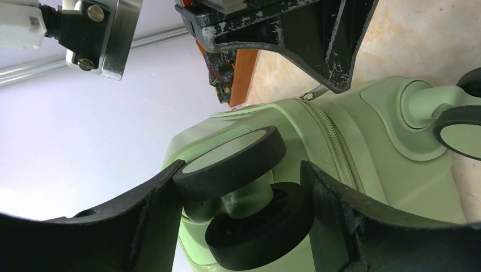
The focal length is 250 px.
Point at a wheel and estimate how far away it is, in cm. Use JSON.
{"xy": [249, 241], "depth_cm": 10.2}
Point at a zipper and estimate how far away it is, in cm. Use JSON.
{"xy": [323, 120], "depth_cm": 17.3}
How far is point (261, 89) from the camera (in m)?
0.59
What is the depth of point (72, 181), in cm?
62.2
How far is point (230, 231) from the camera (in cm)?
11.2
